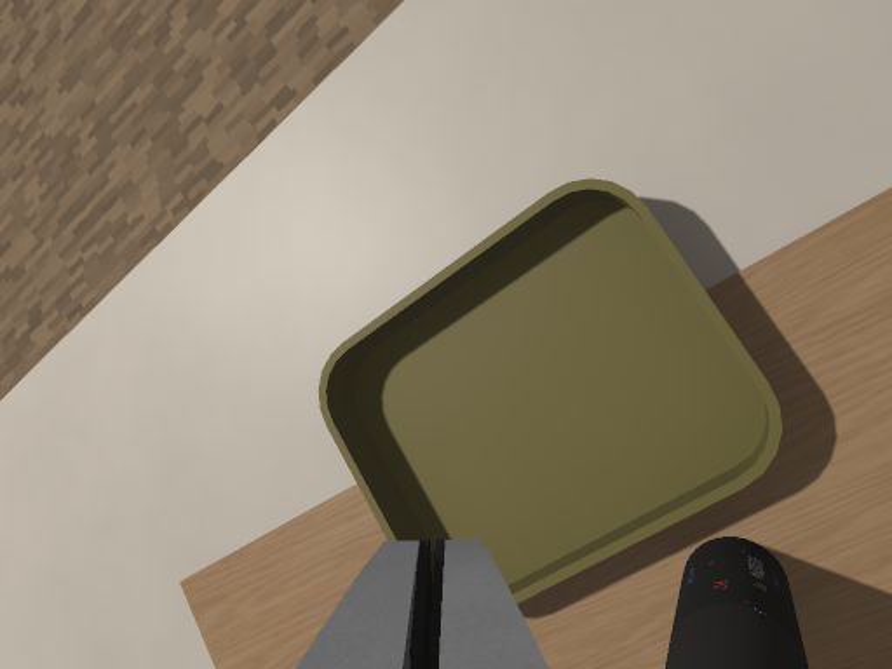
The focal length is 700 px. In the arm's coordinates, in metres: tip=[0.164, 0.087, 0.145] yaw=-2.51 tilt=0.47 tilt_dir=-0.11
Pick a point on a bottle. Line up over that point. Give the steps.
Bottle: at (734, 610)
Spot straight below the gripper: (610, 431)
Error right in the image ≈ 0.055 m
Error up in the image ≈ -0.048 m
Image right, in the arm's axes = (cos(yaw), sin(yaw)) = (cos(-2.51), sin(-2.51)) = (-0.807, -0.590)
Image up, in the arm's axes = (-sin(yaw), cos(yaw)) = (0.590, -0.807)
Move = error right × image right + error up × image up = 0.055 × (-0.807, -0.590) + (-0.048) × (0.590, -0.807) = (-0.073, 0.006) m
Target = tip + move = (0.164, 0.087) + (-0.073, 0.006) = (0.091, 0.093) m
Distance to move = √((-0.073)² + 0.006²) = 0.073 m
Lined up to begin with (within 0.02 m)? 0.073 ≥ 0.02, so no
